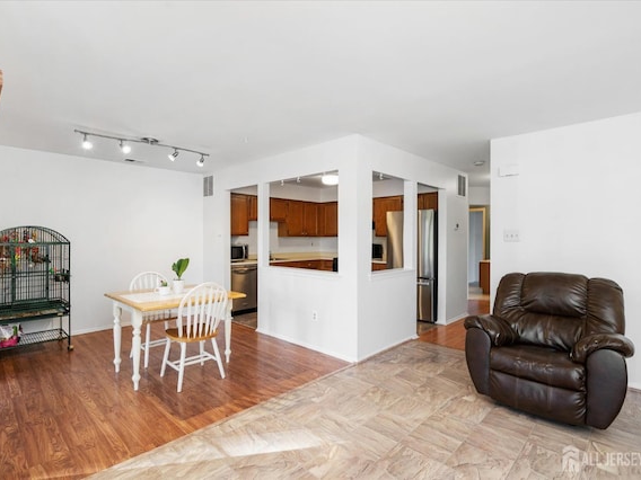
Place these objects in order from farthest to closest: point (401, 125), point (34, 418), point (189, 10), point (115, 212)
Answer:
point (115, 212), point (401, 125), point (34, 418), point (189, 10)

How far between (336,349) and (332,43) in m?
3.04

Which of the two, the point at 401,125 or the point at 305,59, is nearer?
the point at 305,59

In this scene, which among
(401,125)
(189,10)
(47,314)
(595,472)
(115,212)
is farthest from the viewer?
(115,212)

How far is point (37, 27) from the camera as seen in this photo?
192cm

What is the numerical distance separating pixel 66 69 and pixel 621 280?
465cm

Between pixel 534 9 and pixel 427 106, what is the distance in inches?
49.5

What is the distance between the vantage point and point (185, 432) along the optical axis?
8.16 ft

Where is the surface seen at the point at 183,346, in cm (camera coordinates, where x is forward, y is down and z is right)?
(314, 92, -118)

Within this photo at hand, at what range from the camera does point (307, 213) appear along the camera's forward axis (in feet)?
24.1

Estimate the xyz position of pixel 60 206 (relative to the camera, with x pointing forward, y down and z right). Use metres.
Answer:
(4.75, -0.43, -3.39)

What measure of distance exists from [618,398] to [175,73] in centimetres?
356

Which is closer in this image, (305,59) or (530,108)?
(305,59)

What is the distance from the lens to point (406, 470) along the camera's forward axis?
2104 millimetres

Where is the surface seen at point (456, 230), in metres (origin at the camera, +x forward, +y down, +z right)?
(5.63, -0.15, 2.10)

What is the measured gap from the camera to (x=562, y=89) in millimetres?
2667

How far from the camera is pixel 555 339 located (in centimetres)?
291

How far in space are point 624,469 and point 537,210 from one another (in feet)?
7.54

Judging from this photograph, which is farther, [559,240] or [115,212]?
[115,212]

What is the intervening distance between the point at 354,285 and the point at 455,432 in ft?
5.50

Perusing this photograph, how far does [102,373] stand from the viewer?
3.48 meters

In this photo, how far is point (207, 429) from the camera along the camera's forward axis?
251 centimetres

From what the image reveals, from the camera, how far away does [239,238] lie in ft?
21.9
